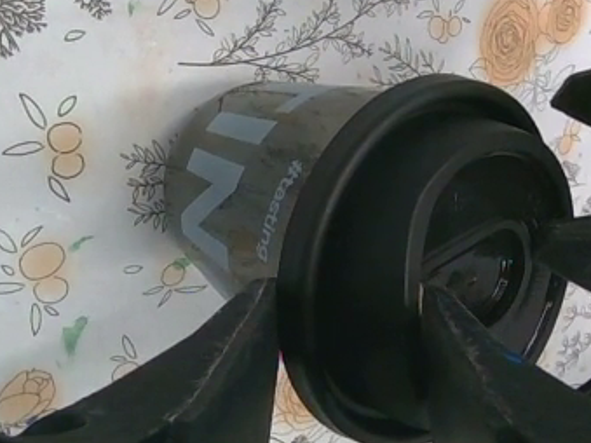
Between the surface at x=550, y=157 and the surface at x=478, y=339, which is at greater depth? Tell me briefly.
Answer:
The surface at x=550, y=157, I'd say.
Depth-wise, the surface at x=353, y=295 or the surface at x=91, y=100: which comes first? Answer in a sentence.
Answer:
The closer one is the surface at x=353, y=295.
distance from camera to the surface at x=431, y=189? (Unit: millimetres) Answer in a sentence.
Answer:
It's about 137mm away.
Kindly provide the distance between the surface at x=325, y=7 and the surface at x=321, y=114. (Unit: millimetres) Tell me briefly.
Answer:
~81mm
